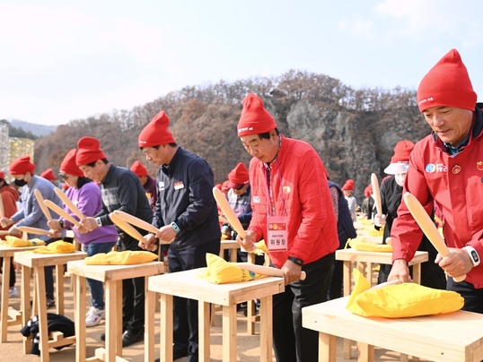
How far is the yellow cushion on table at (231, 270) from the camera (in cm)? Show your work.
Endpoints: (206, 254), (266, 276)
Real span ≈ 36.1 cm
Span in pixels = √((266 - 206)² + (276 - 254)²) = 64 px
Focal length ≈ 460 px
Depth = focal length · real span / span in pixels = 460 · 36.1 / 64 = 259.5 cm
